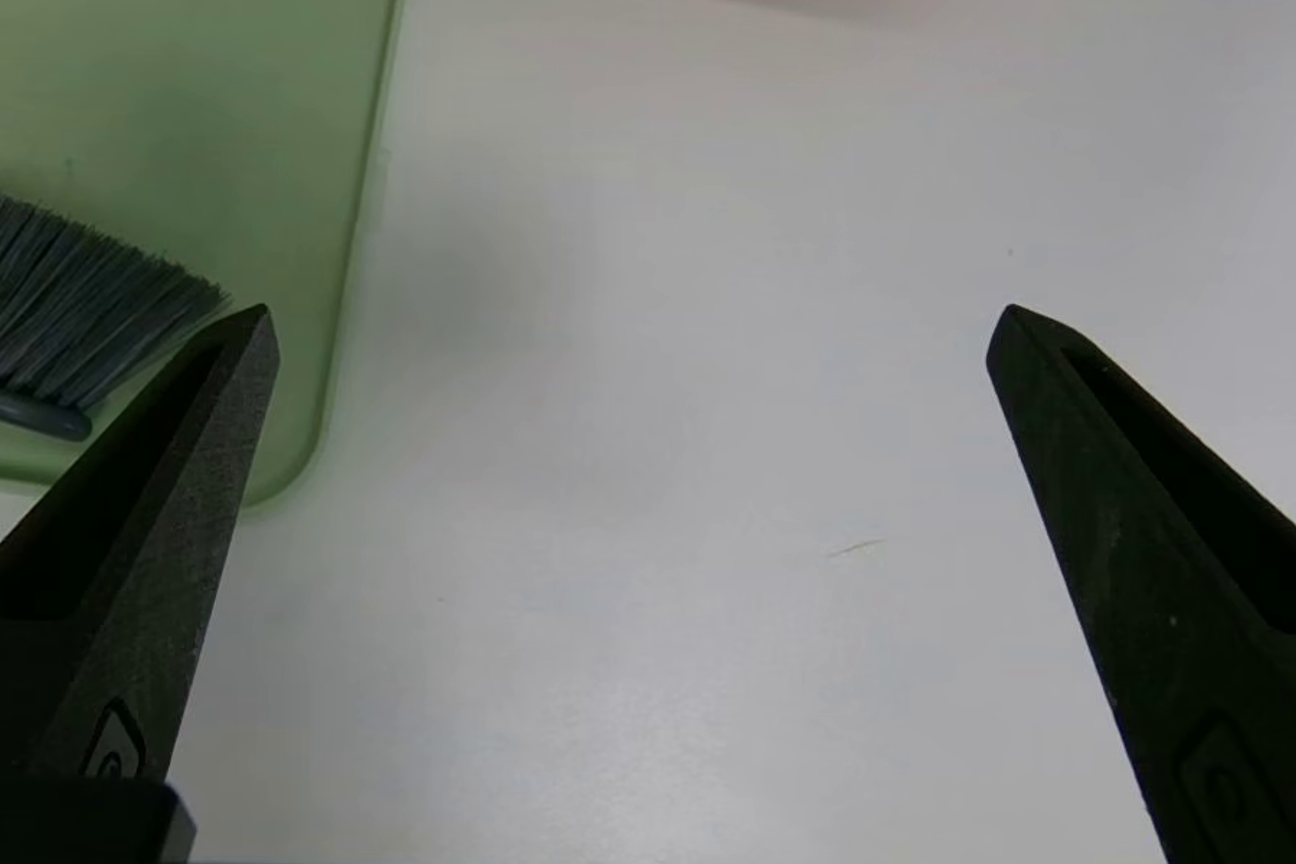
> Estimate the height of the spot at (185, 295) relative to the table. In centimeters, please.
Its height is 4.1 cm.
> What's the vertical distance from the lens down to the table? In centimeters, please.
The camera is at 34.0 cm.
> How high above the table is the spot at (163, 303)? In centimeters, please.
Its height is 4.3 cm.
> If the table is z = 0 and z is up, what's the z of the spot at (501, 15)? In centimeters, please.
It's 0.0 cm up.
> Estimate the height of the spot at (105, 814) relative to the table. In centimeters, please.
Its height is 27.9 cm.
